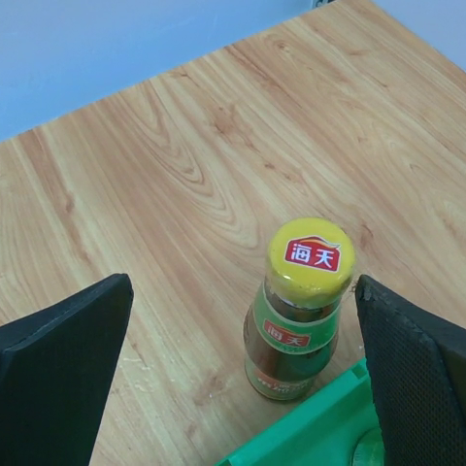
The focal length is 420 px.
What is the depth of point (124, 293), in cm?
14.5
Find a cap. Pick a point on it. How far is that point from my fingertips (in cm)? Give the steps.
Where the fingertips would meet: at (238, 285), depth ≈ 14.9 cm
Cap: at (312, 254), depth ≈ 15.0 cm
Forward = object depth - fingertip depth = 15.0 - 14.9 = 0.1 cm
Right of the fingertips ≈ 2.6 cm
Down from the fingertips ≈ -1.1 cm
Total distance = sqrt(forward^2 + right^2 + down^2) = sqrt(0.1^2 + 2.6^2 + (-1.1)^2) = 2.8 cm
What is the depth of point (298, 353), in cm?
19.5
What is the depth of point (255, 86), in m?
0.461
